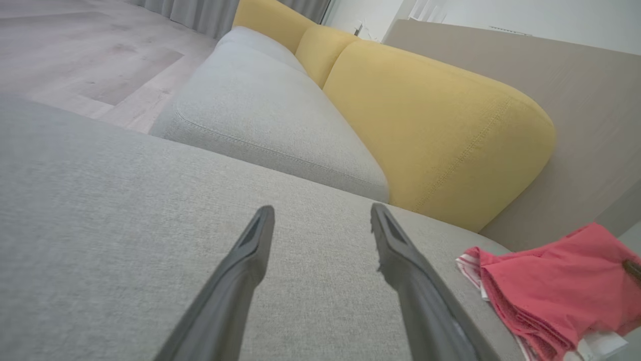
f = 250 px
Taking the spot at pixel (x=319, y=168) as the reference, how far behind it is the yellow backrest at (x=435, y=130) in depth?
A. 0.044 m
B. 0.193 m
C. 0.092 m
C
distance from camera to the spot at pixel (x=134, y=253)?
A. 0.687 m
B. 0.330 m
C. 0.158 m
C
depth of the spot at pixel (x=489, y=203) relative to the spot at pixel (x=498, y=284), how much more
A. 0.630 m
B. 1.122 m
C. 0.199 m
D. 0.354 m
D
Is the spot at pixel (x=415, y=209) less than 0.45 m from the camera?
A. Yes
B. No
B
How far would I have to move to get from the spot at pixel (x=319, y=168) to the yellow backrest at (x=435, y=130) in a straight line?
A. 0.085 m
B. 0.331 m
C. 0.168 m
D. 0.651 m
B
How far back from the lens is the spot at pixel (x=435, y=139)?
A. 0.619 m
B. 1.114 m
C. 0.344 m
D. 2.007 m
A
In this picture, how far from the camera is the spot at pixel (x=293, y=116)?
A. 0.605 m
B. 1.186 m
A
